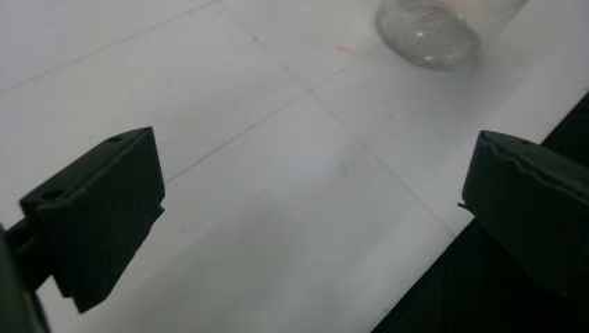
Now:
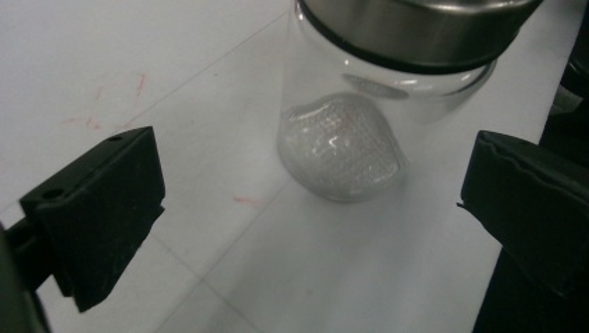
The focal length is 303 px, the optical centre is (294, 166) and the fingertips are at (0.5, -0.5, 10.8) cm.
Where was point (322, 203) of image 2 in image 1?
[408, 65]
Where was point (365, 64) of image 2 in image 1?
out of view
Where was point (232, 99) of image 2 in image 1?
out of view
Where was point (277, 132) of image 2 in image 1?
[376, 11]
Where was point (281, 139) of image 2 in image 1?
[378, 17]
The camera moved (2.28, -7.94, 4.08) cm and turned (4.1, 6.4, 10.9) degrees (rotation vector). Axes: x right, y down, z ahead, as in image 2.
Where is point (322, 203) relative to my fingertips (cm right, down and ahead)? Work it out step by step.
Same point in image 1: (408, 65)
Lens distortion: small
Corrected for the turn = (408, 65) rotated by (-4.1, -6.4, -10.9) degrees = (351, 76)
Shift in y = 76 − 203 = -127 px
Pixels from centre = 76 − 166 = -90 px
Depth = (focal length × move down − pixels from centre × move ahead) / shift = (303 × (-7.94) − (-90) × 4.08) / (-127) = (-2405.82 − (-367.2)) / (-127) = -2038.62 / (-127) = 16.1 cm
Right of the camera = (x − centre x) × depth / focal length = (322 − 294) × 16.1 / 303 = 1.5 cm
Down from the camera = (y − centre y) × depth / focal length = (203 − 166) × 16.1 / 303 = 2.0 cm
From the fingertips = (right, down, depth) − fingertips = (1.5, 2.0, 16.1) − (0.5, -0.5, 10.8) = (1.0, 2.5, 5.3) cm
Is that point where the fingertips would close? no
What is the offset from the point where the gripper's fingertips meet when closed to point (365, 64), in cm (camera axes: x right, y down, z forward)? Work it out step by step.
Same point in image 1: out of view, so can't triangulate
Estimated depth ≈ 15.5 cm
Right of the camera = (x − centre x) × depth / focal length = (365 − 294) × 15.5 / 303 = 3.6 cm
Down from the camera = (y − centre y) × depth / focal length = (64 − 166) × 15.5 / 303 = -5.2 cm
From the fingertips = (right, down, depth) − fingertips = (3.6, -5.2, 15.5) − (0.5, -0.5, 10.8) = (3.1, -4.7, 4.7) cm
Is that point where the fingertips would close? no
